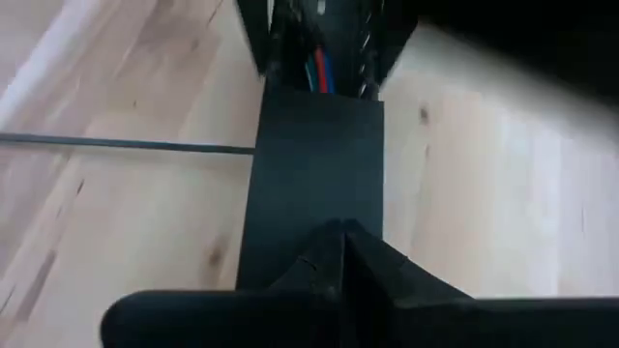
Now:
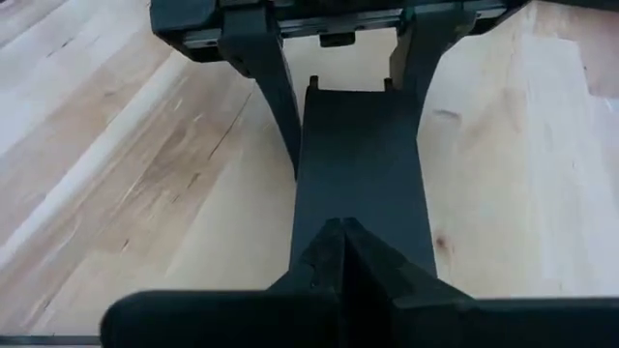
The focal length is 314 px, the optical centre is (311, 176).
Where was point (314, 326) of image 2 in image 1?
on the gripper
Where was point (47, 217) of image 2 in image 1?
[40, 75]
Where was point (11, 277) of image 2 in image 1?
[19, 133]
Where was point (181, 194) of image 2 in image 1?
[185, 60]
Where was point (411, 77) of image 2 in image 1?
moved
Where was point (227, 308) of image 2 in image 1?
on the gripper
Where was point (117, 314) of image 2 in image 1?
on the gripper
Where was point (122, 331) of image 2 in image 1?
on the gripper
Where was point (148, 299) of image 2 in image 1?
on the gripper
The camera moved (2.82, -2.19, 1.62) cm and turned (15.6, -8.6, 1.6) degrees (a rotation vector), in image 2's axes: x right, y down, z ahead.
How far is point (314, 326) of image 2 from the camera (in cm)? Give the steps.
In image 1: it moves with the camera, so can't triangulate
Depth ≈ 3.6 cm
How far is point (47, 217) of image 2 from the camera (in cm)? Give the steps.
In image 1: (40, 75)
Lens distortion: small
With the camera's turn undone = (40, 75) rotated by (-15.6, 8.6, -1.6) degrees = (121, 175)
Disparity in x = 121 - 47 = 74 px
Pixels from centre = 121 - 311 = -190 px
Depth = (focal length · move right - pixels from centre · move ahead) / disparity = (314 · 2.82 - (-190) · 1.62) / 74 = (885.48 - (-307.8)) / 74 = 1193.28 / 74 = 16.1 cm
